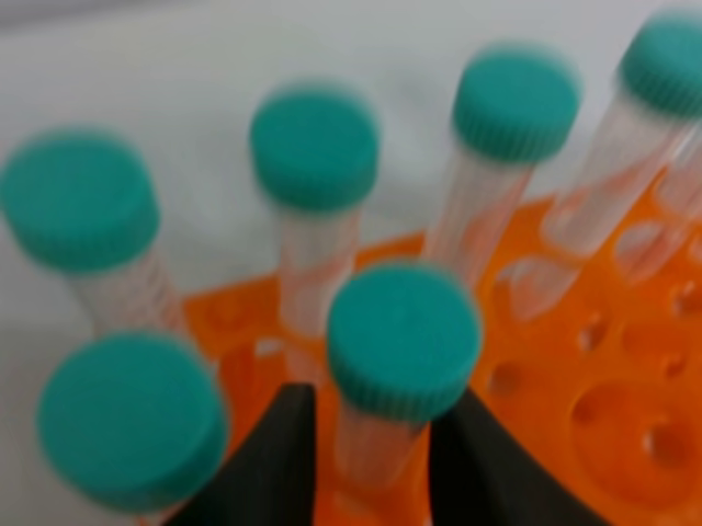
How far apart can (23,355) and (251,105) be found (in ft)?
0.43

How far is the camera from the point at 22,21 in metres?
0.32

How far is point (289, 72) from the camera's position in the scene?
0.958 ft

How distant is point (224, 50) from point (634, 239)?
196 mm

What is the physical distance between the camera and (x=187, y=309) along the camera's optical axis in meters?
0.15

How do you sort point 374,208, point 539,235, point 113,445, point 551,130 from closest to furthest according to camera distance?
point 113,445, point 551,130, point 539,235, point 374,208

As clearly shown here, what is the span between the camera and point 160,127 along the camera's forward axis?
27.4 centimetres

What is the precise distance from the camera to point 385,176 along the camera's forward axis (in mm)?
260

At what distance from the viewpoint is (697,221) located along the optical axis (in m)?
0.19

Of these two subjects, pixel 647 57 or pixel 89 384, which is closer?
pixel 89 384

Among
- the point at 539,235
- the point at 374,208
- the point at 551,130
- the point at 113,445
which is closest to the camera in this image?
the point at 113,445

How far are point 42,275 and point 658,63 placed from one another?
201 mm

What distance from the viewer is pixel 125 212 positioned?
8.9 cm

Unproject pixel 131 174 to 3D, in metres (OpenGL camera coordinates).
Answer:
(-0.030, 0.012, -0.092)

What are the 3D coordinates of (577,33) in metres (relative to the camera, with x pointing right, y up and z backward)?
(0.104, 0.103, -0.307)

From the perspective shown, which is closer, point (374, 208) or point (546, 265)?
point (546, 265)

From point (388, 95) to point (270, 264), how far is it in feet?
0.32

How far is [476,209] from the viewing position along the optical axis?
0.443 ft

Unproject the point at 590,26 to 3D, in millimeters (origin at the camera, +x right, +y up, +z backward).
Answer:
(111, 107, -310)

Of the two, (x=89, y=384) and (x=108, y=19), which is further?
(x=108, y=19)

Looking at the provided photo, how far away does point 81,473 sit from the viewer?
0.232 ft

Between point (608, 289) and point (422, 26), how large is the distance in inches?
7.03

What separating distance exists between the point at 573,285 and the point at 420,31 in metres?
0.17
